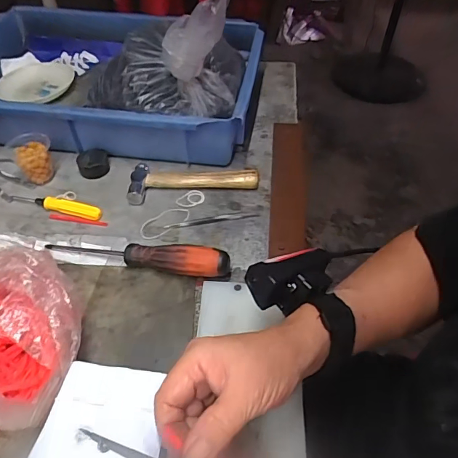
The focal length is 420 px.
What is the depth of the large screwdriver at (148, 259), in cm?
43.3
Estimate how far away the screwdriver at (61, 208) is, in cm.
50.3
